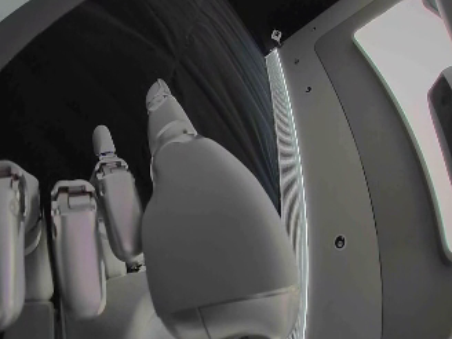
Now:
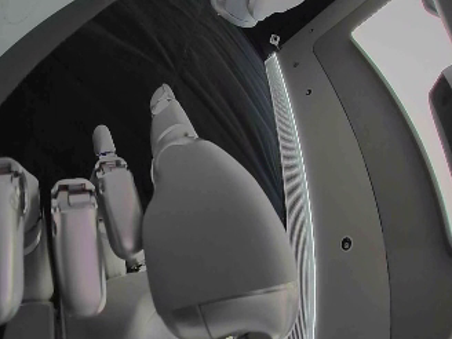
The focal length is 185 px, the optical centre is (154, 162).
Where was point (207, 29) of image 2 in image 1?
[209, 19]
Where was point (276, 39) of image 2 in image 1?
[278, 35]
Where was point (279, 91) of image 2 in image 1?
[278, 88]
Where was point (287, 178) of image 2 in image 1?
[283, 174]
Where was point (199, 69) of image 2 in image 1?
[199, 58]
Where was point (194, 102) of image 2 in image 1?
[193, 90]
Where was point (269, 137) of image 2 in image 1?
[267, 132]
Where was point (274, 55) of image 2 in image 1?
[276, 51]
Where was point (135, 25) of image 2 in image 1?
[136, 10]
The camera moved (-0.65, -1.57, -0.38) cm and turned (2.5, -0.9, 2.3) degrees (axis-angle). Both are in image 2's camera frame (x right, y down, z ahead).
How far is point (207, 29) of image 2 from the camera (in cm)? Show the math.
Same point in image 1: (209, 19)
Lens distortion: too large to triangulate
Estimated depth: about 147.6 cm
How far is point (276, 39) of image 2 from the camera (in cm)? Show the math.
Same point in image 1: (278, 35)
Lens distortion: too large to triangulate
Estimated depth: about 253.8 cm
